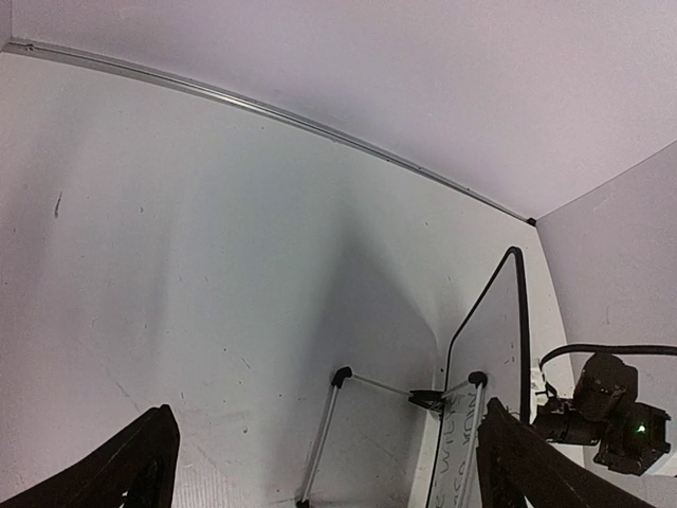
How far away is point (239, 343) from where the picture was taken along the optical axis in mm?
313

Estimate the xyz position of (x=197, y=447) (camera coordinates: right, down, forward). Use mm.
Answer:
(-109, 165, 253)

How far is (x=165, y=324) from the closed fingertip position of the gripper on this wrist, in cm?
23.6

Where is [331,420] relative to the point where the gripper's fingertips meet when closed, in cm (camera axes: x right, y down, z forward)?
(0.2, 12.0, 23.6)

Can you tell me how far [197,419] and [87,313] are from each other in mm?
127

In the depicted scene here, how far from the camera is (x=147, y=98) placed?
0.358 metres

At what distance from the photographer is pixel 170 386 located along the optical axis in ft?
0.865

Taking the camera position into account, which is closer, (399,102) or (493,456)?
(493,456)

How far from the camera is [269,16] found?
14.13 inches

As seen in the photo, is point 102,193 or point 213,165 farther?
point 213,165

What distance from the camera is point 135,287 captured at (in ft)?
0.920

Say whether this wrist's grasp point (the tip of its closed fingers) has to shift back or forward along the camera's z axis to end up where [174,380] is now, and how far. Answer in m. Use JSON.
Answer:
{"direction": "forward", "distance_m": 0.174}

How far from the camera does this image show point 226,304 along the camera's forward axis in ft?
1.057

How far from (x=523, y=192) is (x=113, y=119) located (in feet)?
2.576

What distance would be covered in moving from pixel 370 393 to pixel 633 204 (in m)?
0.770

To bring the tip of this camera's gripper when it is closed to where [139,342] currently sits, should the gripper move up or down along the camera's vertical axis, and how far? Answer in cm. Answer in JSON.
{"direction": "down", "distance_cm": 2.7}

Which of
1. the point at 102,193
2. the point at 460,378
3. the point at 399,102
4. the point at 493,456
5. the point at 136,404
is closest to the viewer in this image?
the point at 493,456

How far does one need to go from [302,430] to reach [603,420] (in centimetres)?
33.2

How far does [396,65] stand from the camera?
1.429 ft

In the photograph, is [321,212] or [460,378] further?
[321,212]

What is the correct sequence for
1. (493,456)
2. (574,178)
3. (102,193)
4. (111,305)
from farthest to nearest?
(574,178), (102,193), (111,305), (493,456)

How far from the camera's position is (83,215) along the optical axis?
0.898ft

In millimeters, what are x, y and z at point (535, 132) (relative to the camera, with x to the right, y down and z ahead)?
(372, -206, 555)

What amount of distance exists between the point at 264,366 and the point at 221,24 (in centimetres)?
38.3

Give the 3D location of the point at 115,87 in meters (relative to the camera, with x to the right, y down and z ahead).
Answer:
(-0.247, -0.185, 0.339)

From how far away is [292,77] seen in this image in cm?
44.7

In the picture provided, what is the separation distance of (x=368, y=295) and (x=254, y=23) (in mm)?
354
